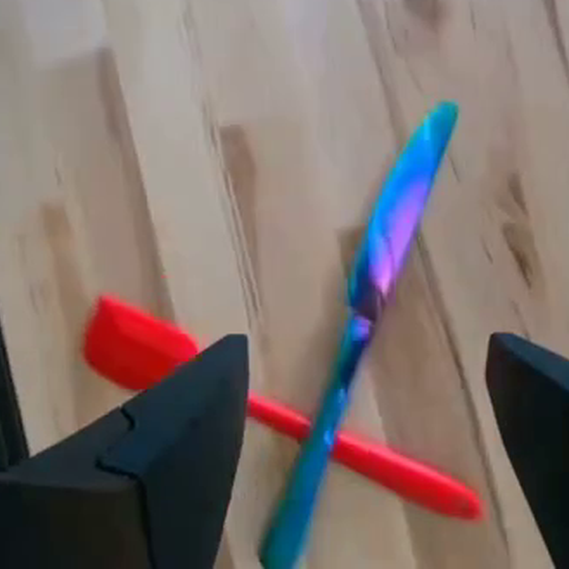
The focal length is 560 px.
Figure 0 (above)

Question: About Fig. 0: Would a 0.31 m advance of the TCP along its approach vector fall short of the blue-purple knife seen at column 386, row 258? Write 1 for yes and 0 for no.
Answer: 0

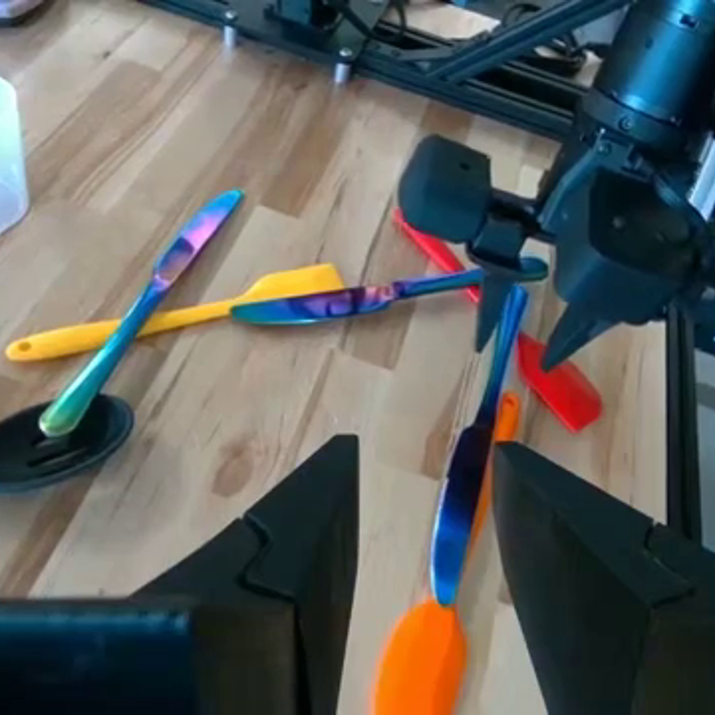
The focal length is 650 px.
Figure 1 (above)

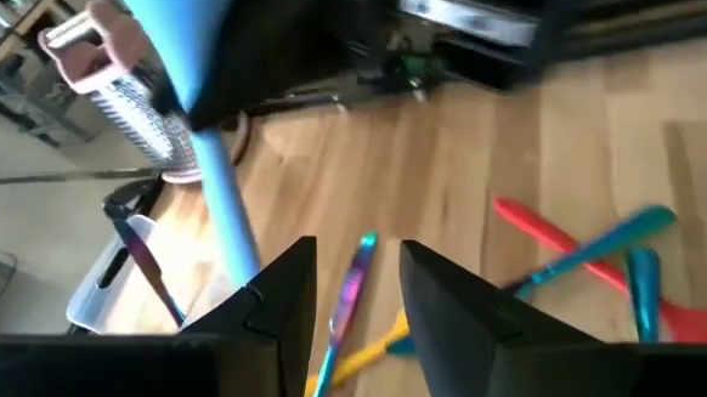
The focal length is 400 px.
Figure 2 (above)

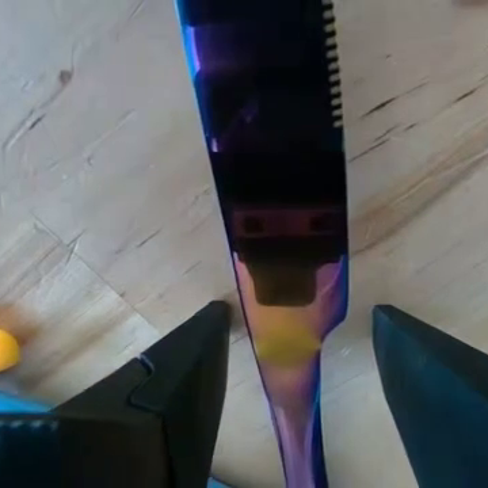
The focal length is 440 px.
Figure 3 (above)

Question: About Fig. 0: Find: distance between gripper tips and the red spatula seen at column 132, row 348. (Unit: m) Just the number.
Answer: 0.200

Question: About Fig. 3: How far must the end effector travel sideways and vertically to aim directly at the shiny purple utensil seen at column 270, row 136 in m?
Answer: 0.008 to the left, 0.048 up

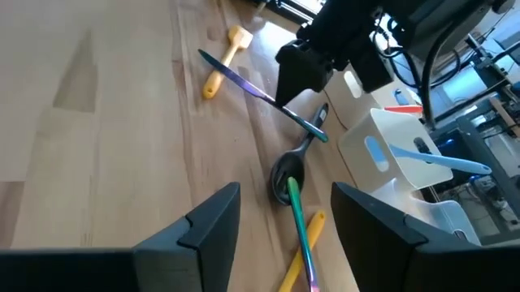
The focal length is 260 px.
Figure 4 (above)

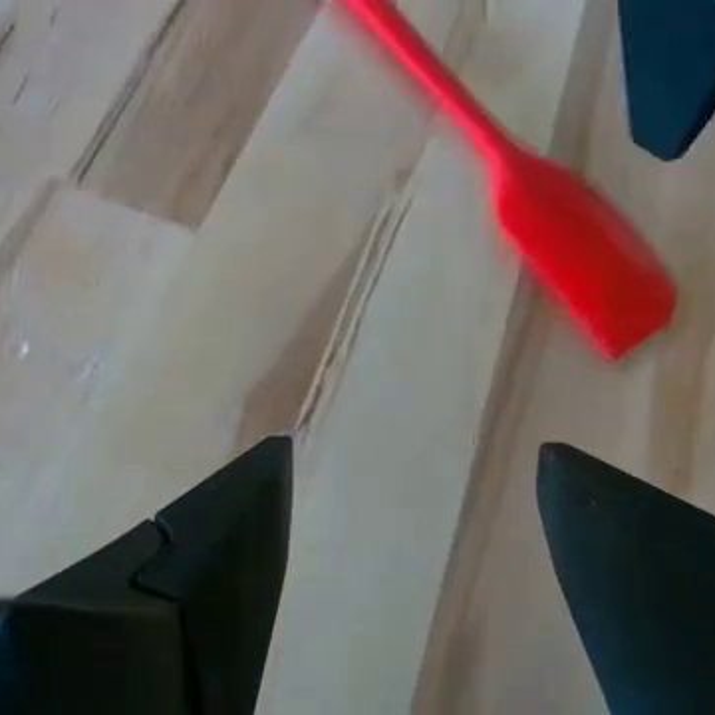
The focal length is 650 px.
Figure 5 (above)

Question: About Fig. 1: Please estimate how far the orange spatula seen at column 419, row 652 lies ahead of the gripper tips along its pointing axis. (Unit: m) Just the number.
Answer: 0.148

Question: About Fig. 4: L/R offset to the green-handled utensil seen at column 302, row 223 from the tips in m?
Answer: 0.032 to the right

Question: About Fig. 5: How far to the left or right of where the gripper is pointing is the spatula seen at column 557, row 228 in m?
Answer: 0.050 to the right

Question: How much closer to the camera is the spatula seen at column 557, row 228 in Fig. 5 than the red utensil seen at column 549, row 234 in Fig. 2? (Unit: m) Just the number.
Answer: 0.121

